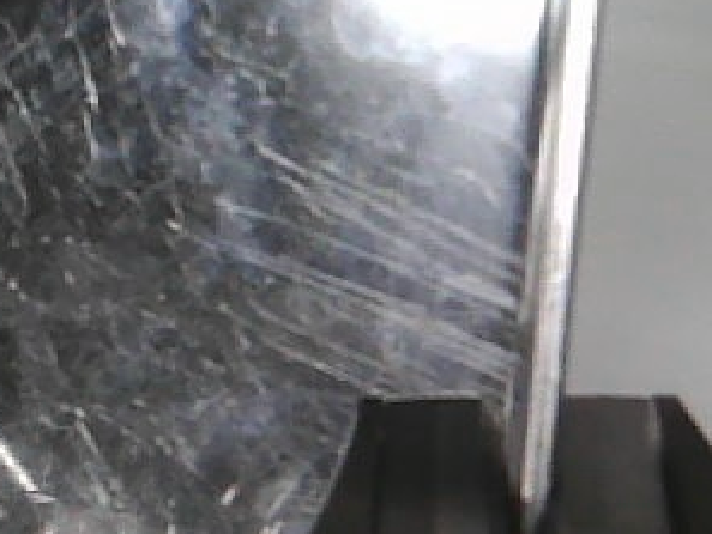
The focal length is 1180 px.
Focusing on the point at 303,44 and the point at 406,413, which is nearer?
the point at 406,413

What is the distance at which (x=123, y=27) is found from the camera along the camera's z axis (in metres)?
0.164

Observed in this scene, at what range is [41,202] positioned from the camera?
17.5cm

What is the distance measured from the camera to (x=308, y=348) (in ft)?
0.533

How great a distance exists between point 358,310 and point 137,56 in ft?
0.151

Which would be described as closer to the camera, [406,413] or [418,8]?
[406,413]

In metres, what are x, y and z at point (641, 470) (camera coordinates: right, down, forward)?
(0.026, 0.019, 0.108)

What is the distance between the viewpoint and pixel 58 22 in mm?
168

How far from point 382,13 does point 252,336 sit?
0.155ft

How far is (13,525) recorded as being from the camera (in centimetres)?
18.2

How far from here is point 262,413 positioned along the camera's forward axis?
16.8cm

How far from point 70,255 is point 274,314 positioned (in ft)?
0.105

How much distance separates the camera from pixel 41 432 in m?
0.176

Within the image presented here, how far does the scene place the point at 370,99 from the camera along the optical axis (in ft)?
0.498

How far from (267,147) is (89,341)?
38 mm

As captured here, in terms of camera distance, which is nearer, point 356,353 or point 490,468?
point 490,468

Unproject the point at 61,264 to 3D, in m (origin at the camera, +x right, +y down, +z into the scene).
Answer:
(-0.041, -0.001, 0.174)

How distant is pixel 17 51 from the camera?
17.2 cm

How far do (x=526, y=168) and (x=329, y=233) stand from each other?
27mm

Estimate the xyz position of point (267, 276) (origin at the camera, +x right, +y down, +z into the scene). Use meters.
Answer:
(-0.012, 0.001, 0.161)

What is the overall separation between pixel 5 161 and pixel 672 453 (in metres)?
0.109
